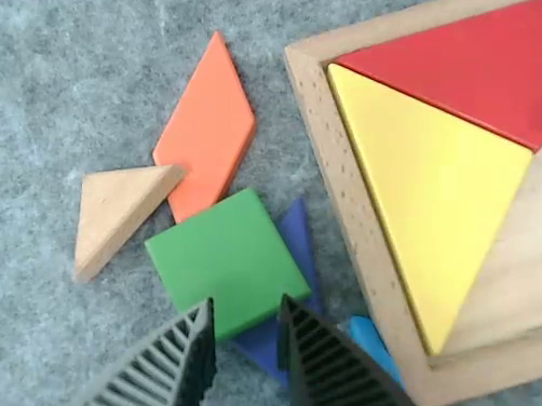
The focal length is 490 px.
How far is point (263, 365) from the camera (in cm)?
14.1
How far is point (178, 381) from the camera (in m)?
0.095
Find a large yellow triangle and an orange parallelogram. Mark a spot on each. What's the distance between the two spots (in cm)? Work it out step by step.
Large yellow triangle: at (435, 200), depth ≈ 14.6 cm
Orange parallelogram: at (205, 127), depth ≈ 15.7 cm
Difference in the image plane ≈ 7.4 cm
Depth difference = 15.7 - 14.6 = 1.1 cm
Straight-line distance = √(difference in the image plane² + depth difference²) = √(7.4² + 1.1²) = 7.5 cm
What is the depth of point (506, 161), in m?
0.148
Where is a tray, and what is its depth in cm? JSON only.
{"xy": [343, 177], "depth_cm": 15.0}
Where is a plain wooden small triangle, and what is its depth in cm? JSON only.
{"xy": [118, 213], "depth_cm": 15.2}
